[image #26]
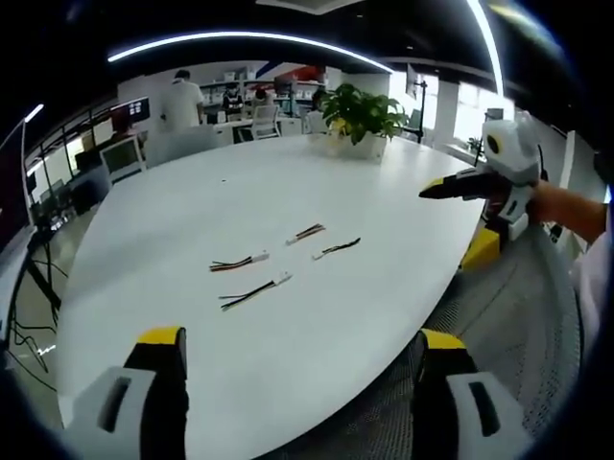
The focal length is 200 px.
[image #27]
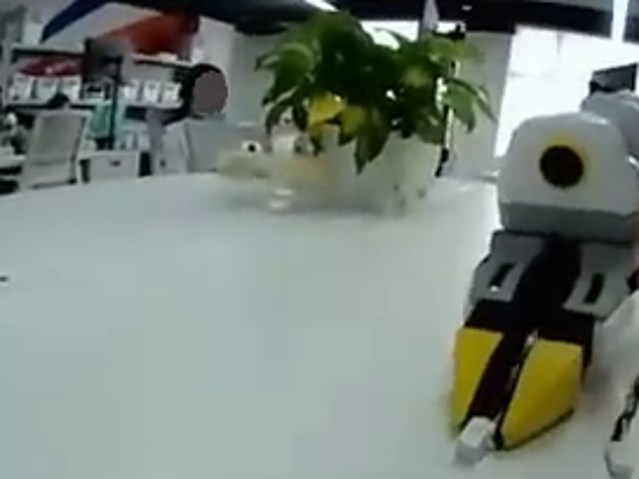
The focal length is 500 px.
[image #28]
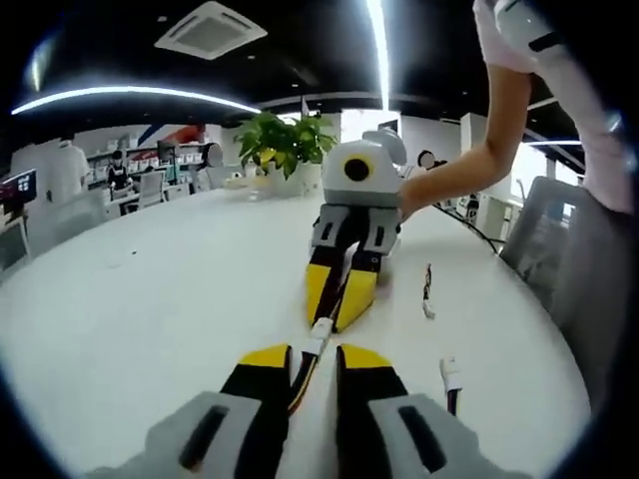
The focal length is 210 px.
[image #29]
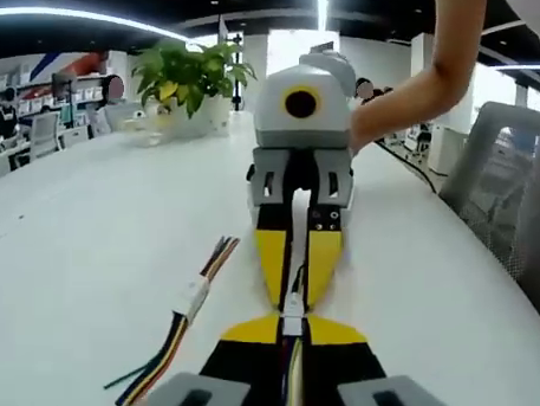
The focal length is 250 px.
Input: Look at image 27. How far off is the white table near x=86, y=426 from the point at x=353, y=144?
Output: 61.1 cm
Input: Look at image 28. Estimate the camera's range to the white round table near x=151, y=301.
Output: 15.9 cm
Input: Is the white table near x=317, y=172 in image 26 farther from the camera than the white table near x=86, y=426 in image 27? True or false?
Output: True
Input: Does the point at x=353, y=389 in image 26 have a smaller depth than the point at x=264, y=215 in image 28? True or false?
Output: True
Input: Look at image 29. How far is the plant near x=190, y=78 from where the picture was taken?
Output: 59.7 cm
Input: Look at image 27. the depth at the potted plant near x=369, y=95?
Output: 69.4 cm
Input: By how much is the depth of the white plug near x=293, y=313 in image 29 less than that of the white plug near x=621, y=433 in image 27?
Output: 4.3 cm
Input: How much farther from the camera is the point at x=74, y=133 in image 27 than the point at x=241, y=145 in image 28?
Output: 227.9 cm
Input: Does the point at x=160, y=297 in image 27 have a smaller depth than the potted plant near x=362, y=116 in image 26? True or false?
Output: True
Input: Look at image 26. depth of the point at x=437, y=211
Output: 44.2 cm
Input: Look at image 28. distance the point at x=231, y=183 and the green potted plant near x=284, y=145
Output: 26.0 cm
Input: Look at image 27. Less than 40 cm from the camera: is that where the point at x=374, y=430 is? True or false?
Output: True
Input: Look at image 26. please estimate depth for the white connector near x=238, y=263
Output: 28.9 cm
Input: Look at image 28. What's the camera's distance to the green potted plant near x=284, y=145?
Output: 61.0 cm
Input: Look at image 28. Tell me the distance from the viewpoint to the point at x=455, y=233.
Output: 36.1 cm
